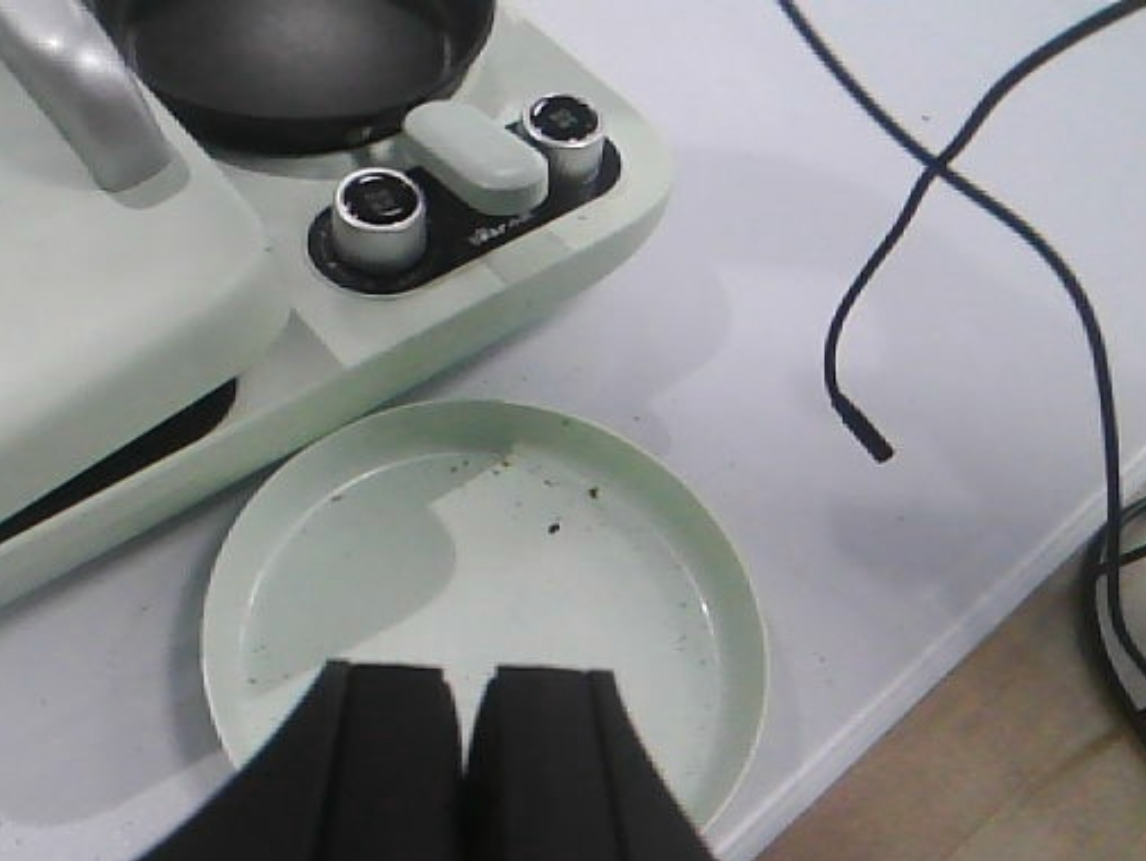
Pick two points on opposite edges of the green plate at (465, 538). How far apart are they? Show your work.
Physical size ~ 18.5 cm
Opposite edges: (215, 562), (761, 634)
Size in the image = sqrt((761 - 215)**2 + (634 - 562)**2) = 551 px
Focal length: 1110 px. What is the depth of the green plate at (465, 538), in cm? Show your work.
Depth = focal length * physical size / size in the image = 1110 * 18.5 / 551 = 37.3 cm
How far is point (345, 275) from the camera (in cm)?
39.0
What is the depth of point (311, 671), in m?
0.367
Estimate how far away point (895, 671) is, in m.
0.391
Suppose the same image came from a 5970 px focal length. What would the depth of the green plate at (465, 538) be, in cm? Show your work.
Depth = focal length * physical size / size in the image = 5970 * 18.5 / 551 = 200.4 cm
